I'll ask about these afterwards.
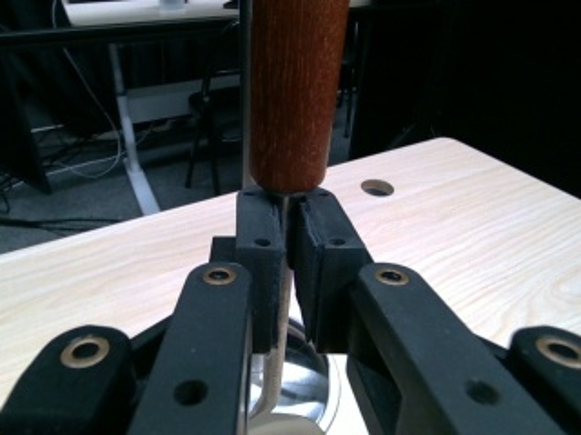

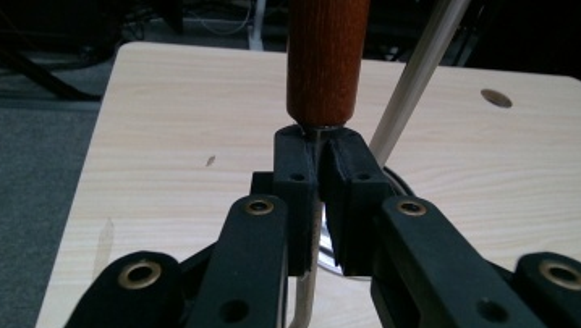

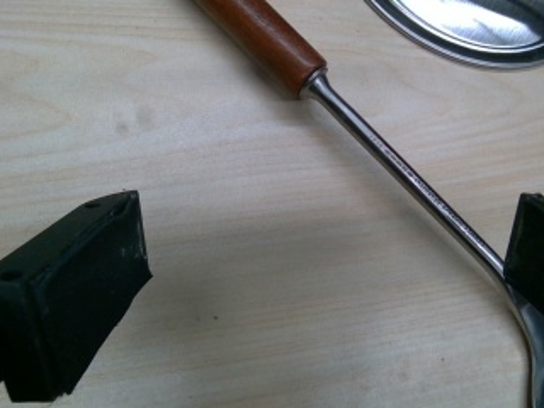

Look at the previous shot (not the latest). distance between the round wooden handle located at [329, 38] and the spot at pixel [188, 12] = 2.139 metres
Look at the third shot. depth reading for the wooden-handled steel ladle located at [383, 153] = 0.129 metres
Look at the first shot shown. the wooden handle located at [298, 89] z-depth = 0.088 metres
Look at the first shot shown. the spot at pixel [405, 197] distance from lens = 0.606 metres
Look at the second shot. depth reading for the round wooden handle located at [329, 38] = 0.087 metres
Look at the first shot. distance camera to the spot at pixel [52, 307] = 0.393 metres
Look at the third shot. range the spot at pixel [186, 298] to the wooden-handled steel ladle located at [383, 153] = 0.084 metres
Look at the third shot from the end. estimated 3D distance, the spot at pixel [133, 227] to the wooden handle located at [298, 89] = 0.473 metres
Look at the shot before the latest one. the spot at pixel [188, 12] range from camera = 1.968 metres
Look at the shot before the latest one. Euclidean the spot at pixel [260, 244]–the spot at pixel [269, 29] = 2.091 metres
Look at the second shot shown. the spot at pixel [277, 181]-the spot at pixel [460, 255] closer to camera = the spot at pixel [460, 255]
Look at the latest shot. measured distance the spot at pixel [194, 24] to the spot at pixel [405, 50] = 0.088 metres
